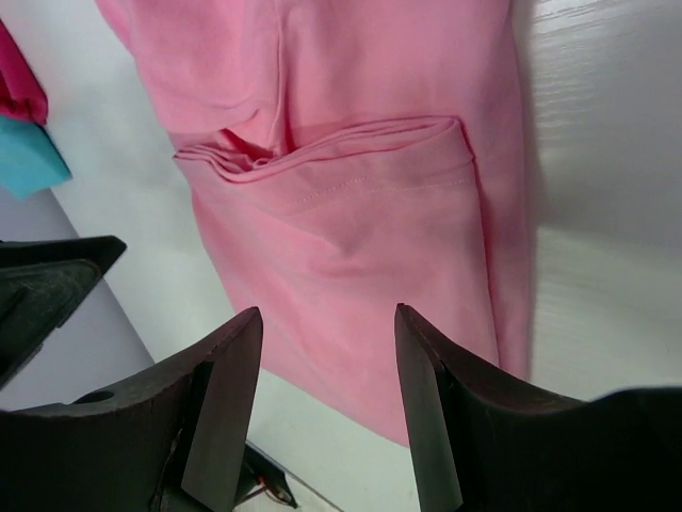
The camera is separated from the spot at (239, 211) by 24 cm.
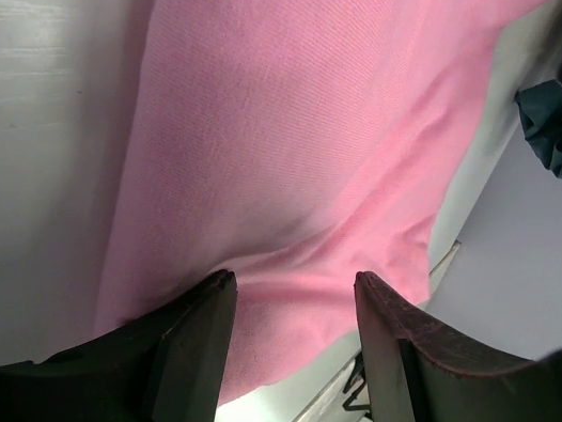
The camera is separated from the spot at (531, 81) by 51 cm.
